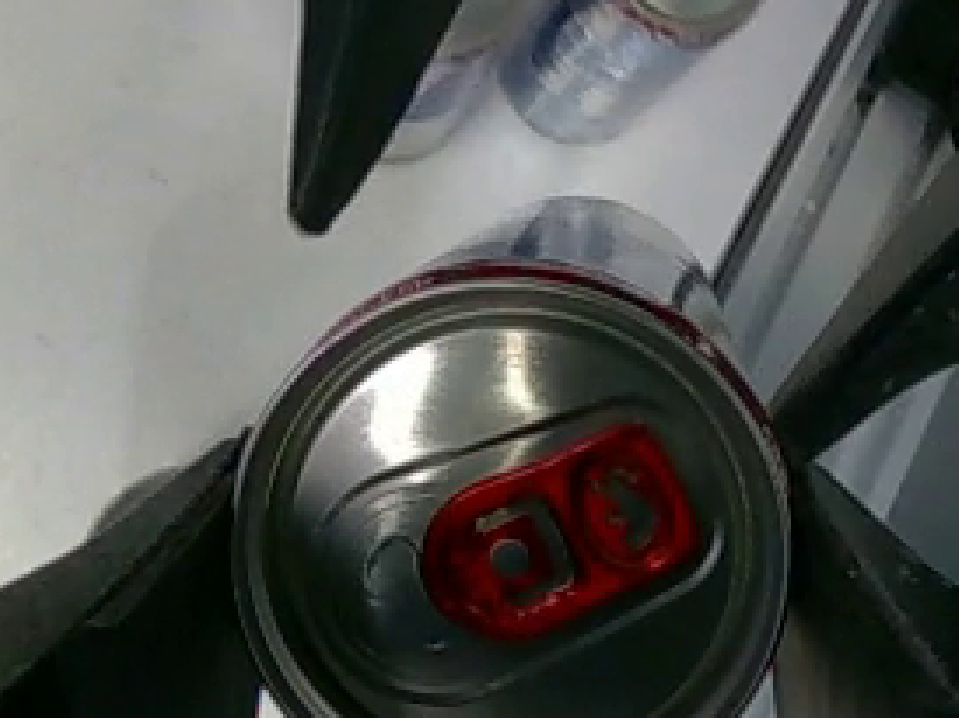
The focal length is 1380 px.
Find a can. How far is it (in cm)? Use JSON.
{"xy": [509, 520], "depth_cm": 12.4}
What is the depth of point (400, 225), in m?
0.464
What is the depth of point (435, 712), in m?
0.127
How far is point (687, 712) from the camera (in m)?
0.126
